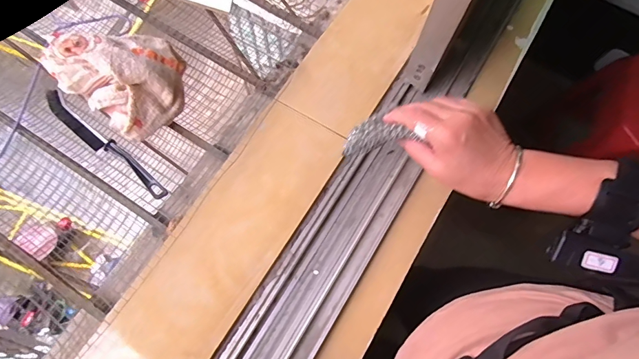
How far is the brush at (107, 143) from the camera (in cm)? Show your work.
Edge pixels: (46, 93), (162, 198)
Physical span across the view ≈ 19.3 cm
Span in pixels = √((162 - 46)² + (198 - 93)²) = 156 px
Focal length ≈ 390 px
Depth = focal length × physical span / span in pixels = 390 × 19.3 / 156 = 48.2 cm
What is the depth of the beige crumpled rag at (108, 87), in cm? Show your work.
Edge pixels: (40, 62), (186, 63)
Physical span across the view ≈ 18.1 cm
Span in pixels = √((186 - 40)² + (63 - 62)²) = 146 px
Depth = focal length × physical span / span in pixels = 390 × 18.1 / 146 = 48.3 cm
